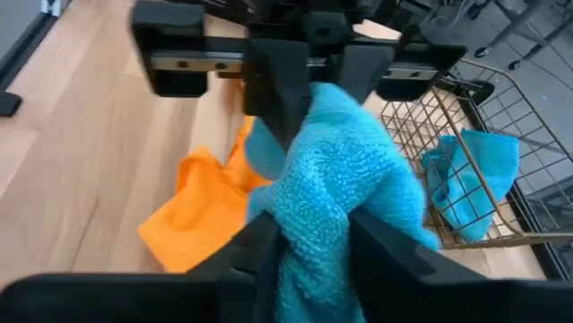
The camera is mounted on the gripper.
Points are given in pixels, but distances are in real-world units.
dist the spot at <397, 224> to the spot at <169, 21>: 12.9 cm
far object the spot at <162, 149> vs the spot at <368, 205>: the spot at <162, 149>
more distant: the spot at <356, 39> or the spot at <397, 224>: the spot at <356, 39>
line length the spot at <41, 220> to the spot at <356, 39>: 28.4 cm
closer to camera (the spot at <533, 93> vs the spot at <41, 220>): the spot at <41, 220>
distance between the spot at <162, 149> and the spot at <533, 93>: 388.8 cm
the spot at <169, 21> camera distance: 13.2 cm
